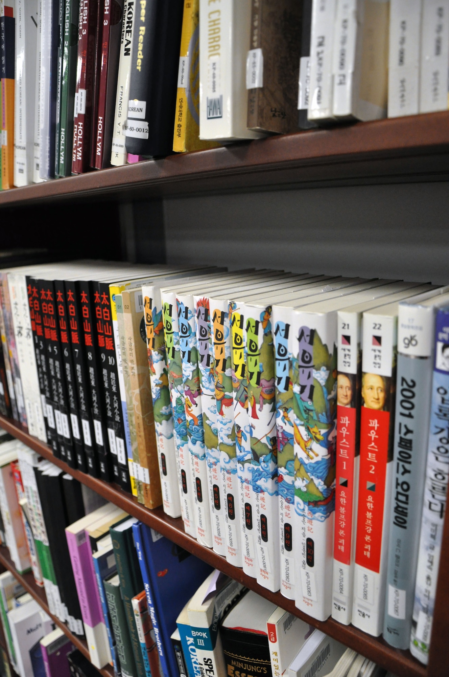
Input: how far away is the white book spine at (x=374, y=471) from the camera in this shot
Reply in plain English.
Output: Seen from the camera, the white book spine at (x=374, y=471) lies at a depth of 411 mm.
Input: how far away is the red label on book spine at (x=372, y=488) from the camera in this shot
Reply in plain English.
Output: Seen from the camera, the red label on book spine at (x=372, y=488) lies at a depth of 415 mm.
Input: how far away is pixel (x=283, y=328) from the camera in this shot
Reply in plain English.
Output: Seen from the camera, pixel (x=283, y=328) lies at a depth of 429 mm.
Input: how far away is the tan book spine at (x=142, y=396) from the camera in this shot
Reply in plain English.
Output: Seen from the camera, the tan book spine at (x=142, y=396) lies at a depth of 591 mm.
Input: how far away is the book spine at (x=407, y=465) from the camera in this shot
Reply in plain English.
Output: Seen from the camera, the book spine at (x=407, y=465) lies at a depth of 394 mm.
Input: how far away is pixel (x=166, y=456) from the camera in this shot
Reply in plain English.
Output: Seen from the camera, pixel (x=166, y=456) lies at a depth of 576 mm.
